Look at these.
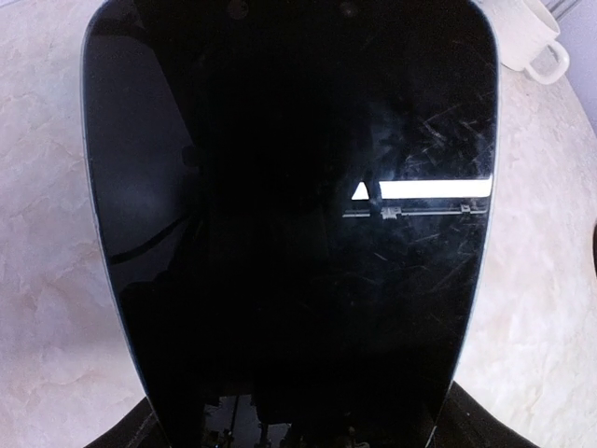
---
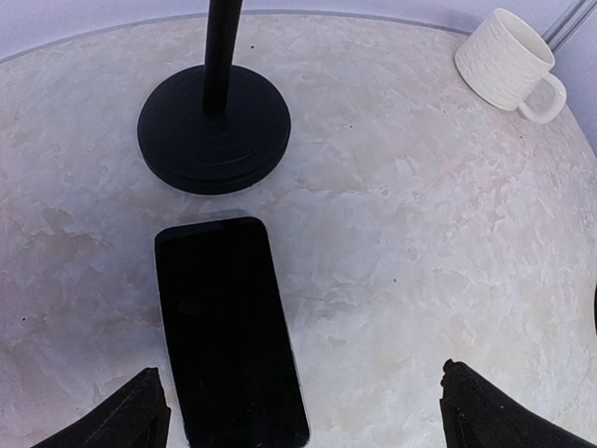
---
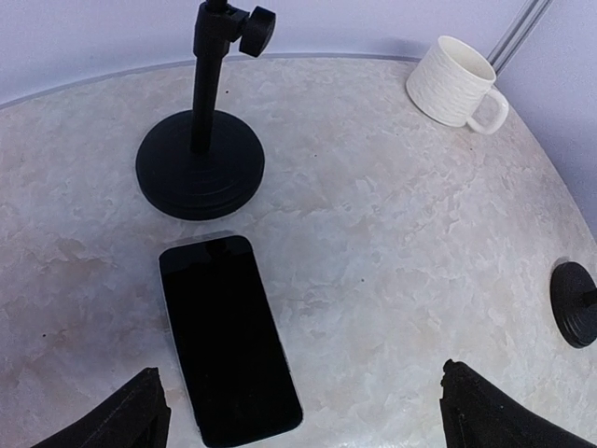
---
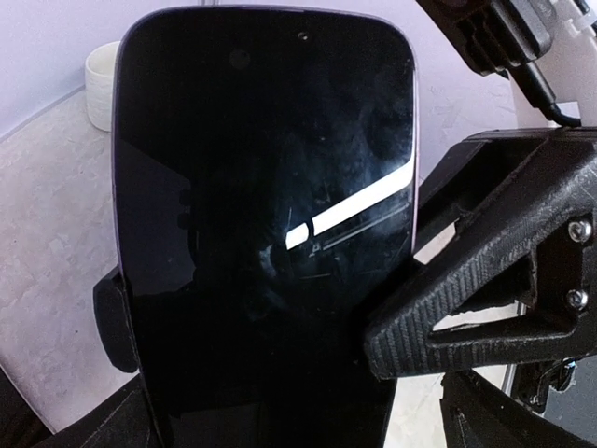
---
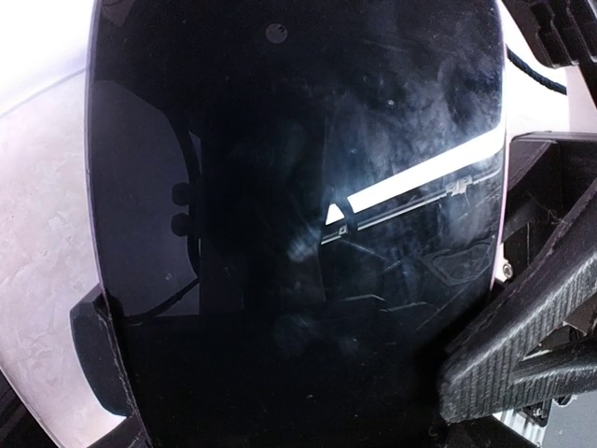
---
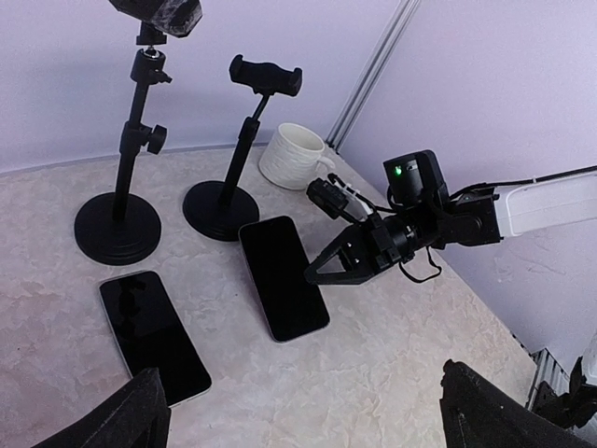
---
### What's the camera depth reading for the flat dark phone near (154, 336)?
28.9 centimetres

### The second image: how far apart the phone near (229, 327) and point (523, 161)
33.4 centimetres

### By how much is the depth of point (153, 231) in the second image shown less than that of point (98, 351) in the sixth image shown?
6.1 centimetres

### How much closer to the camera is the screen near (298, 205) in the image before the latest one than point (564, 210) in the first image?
23.9 centimetres

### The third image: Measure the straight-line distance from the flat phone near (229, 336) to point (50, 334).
13.7 centimetres

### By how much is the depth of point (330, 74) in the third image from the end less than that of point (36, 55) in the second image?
16.1 centimetres

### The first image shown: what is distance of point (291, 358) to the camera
6.5 centimetres

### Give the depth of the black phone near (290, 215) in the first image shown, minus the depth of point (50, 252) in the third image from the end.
-20.6 centimetres

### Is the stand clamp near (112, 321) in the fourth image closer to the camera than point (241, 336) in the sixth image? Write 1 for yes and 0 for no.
1

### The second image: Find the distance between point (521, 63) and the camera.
25.5 centimetres

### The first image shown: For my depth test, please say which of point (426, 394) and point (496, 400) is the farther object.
point (496, 400)

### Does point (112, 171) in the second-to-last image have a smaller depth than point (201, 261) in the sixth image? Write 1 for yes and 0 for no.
1

